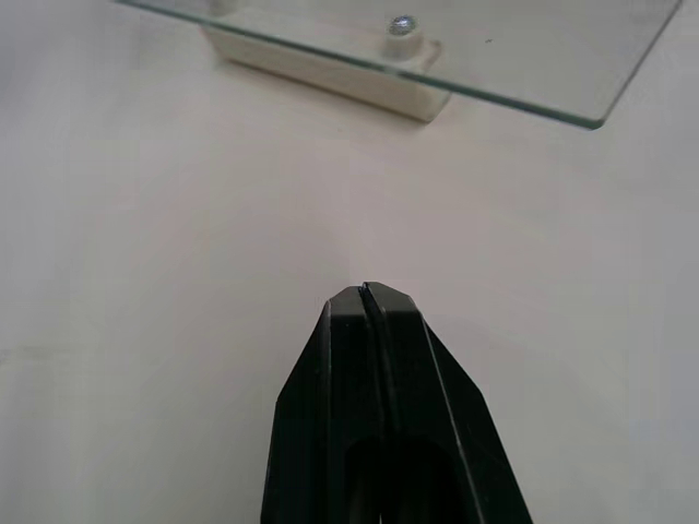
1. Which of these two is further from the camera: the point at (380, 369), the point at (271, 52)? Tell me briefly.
I'd go with the point at (271, 52).
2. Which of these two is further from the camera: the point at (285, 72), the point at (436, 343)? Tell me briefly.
I'd go with the point at (285, 72).
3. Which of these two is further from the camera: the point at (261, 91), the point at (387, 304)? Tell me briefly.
I'd go with the point at (261, 91).
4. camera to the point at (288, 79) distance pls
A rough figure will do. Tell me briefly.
0.19 metres or so.
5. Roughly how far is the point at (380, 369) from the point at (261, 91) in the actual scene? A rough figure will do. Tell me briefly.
Best guess: 0.17 metres.
